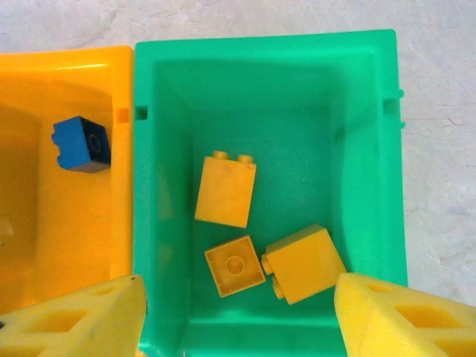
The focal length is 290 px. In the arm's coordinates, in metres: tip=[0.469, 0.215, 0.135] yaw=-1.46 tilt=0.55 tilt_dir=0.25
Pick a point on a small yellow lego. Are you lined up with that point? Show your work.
Small yellow lego: at (233, 263)
Where the gripper would land: (251, 245)
Error right in the image ≈ -0.011 m
Error up in the image ≈ -0.012 m
Image right, in the arm's axes = (cos(yaw), sin(yaw)) = (cos(-1.46), sin(-1.46)) = (0.111, -0.994)
Image up, in the arm's axes = (-sin(yaw), cos(yaw)) = (0.994, 0.111)
Move = error right * image right + error up * image up = -0.011 * (0.111, -0.994) + (-0.012) * (0.994, 0.111) = (-0.013, 0.010) m
Target = tip + move = (0.469, 0.215) + (-0.013, 0.010) = (0.456, 0.225) m
Distance to move = sqrt((-0.013)^2 + 0.010^2) = 0.016 m
Lined up (within 0.02 m)? 0.016 < 0.02, so yes
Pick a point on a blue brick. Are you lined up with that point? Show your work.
Blue brick: at (79, 137)
Where the gripper would land: (251, 245)
Error right in the image ≈ -0.108 m
Error up in the image ≈ 0.070 m
Image right, in the arm's axes = (cos(yaw), sin(yaw)) = (cos(-1.46), sin(-1.46)) = (0.111, -0.994)
Image up, in the arm's axes = (-sin(yaw), cos(yaw)) = (0.994, 0.111)
Move = error right * image right + error up * image up = -0.108 * (0.111, -0.994) + 0.070 * (0.994, 0.111) = (0.058, 0.115) m
Target = tip + move = (0.469, 0.215) + (0.058, 0.115) = (0.527, 0.330) m
Distance to move = sqrt(0.058^2 + 0.115^2) = 0.129 m
Lined up (within 0.02 m)? 0.129 >= 0.02, so no
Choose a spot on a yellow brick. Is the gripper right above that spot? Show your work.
Yellow brick: at (227, 184)
Where the gripper would land: (251, 245)
Error right in the image ≈ -0.013 m
Error up in the image ≈ 0.039 m
Image right, in the arm's axes = (cos(yaw), sin(yaw)) = (cos(-1.46), sin(-1.46)) = (0.111, -0.994)
Image up, in the arm's axes = (-sin(yaw), cos(yaw)) = (0.994, 0.111)
Move = error right * image right + error up * image up = -0.013 * (0.111, -0.994) + 0.039 * (0.994, 0.111) = (0.037, 0.017) m
Target = tip + move = (0.469, 0.215) + (0.037, 0.017) = (0.506, 0.232) m
Distance to move = sqrt(0.037^2 + 0.017^2) = 0.041 m
Lined up (within 0.02 m)? 0.041 >= 0.02, so no
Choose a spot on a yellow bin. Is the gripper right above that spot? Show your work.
Yellow bin: at (67, 219)
Where the gripper would land: (251, 245)
Error right in the image ≈ -0.137 m
Error up in the image ≈ 0.017 m
Image right, in the arm's axes = (cos(yaw), sin(yaw)) = (cos(-1.46), sin(-1.46)) = (0.111, -0.994)
Image up, in the arm's axes = (-sin(yaw), cos(yaw)) = (0.994, 0.111)
Move = error right * image right + error up * image up = -0.137 * (0.111, -0.994) + 0.017 * (0.994, 0.111) = (0.002, 0.138) m
Target = tip + move = (0.469, 0.215) + (0.002, 0.138) = (0.471, 0.353) m
Distance to move = sqrt(0.002^2 + 0.138^2) = 0.138 m
Lined up (within 0.02 m)? 0.138 >= 0.02, so no
